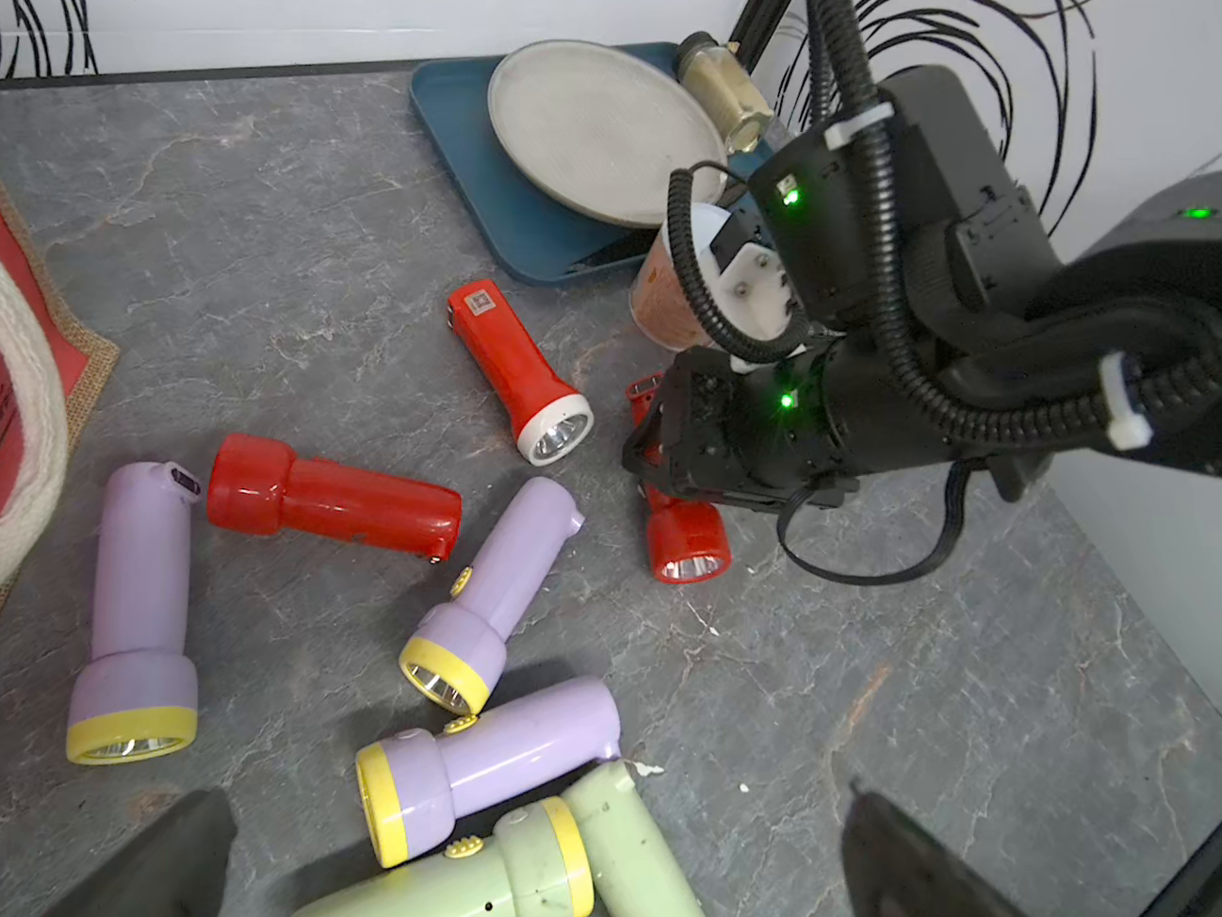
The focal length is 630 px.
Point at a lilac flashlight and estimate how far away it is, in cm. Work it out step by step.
Location: (431, 780)
Edges: (365, 813), (613, 702)
Span in pixels = √((613 − 365)² + (813 − 702)²) = 272 px
Actual span ≈ 12.0 cm
Depth = focal length × actual span ÷ span in pixels = 630 × 12.0 ÷ 272 = 27.8 cm
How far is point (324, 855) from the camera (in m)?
0.280
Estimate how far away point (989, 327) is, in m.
0.189
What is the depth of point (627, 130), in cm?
53.9
